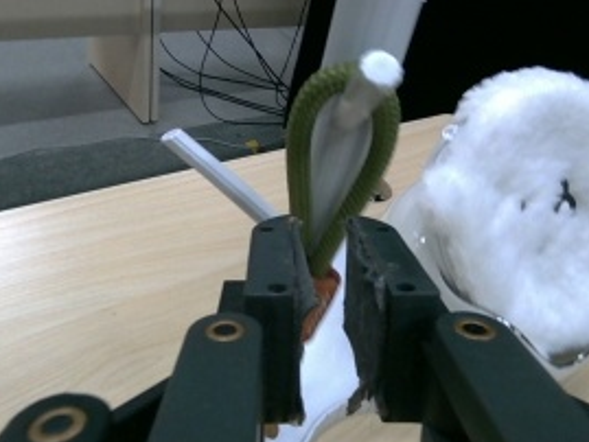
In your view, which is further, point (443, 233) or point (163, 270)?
point (163, 270)

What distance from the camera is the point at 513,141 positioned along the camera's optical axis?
22.5 centimetres

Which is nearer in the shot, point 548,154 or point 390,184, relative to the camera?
point 548,154

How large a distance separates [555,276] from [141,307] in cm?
23.9

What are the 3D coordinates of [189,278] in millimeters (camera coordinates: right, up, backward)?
(-72, -40, -325)

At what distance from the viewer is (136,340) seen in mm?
279

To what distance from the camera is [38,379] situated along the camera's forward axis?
0.815 feet

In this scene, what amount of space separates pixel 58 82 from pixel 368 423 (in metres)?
1.911

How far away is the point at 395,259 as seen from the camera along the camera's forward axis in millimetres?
89

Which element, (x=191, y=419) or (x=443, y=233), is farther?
(x=443, y=233)

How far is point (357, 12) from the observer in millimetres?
113

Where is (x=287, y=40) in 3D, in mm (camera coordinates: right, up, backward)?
(-29, 756, -1988)

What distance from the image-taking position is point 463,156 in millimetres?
217

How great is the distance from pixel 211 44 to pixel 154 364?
1894 millimetres

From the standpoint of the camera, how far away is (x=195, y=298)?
0.313 m

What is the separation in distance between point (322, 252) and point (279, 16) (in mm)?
1799

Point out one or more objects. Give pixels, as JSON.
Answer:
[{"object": "short white peg", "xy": [366, 82]}]

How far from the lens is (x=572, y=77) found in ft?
0.784
